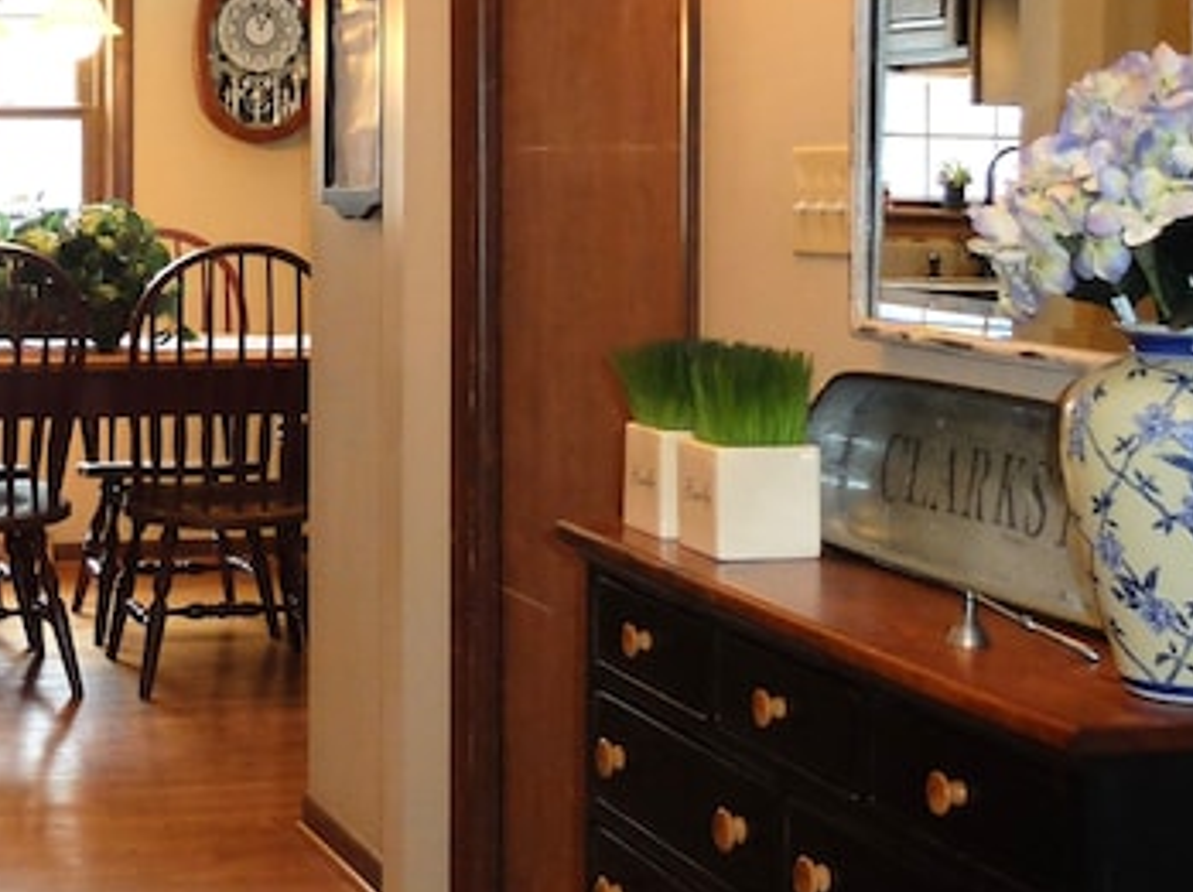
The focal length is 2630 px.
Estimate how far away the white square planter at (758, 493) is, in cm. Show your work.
Edge pixels: (677, 501), (821, 501)
Physical size ≈ 14.5 cm
Size in pixels = 821 - 677 = 144 px
Distance = focal length × physical size / size in pixels = 2630 × 14.5 / 144 = 264.8 cm
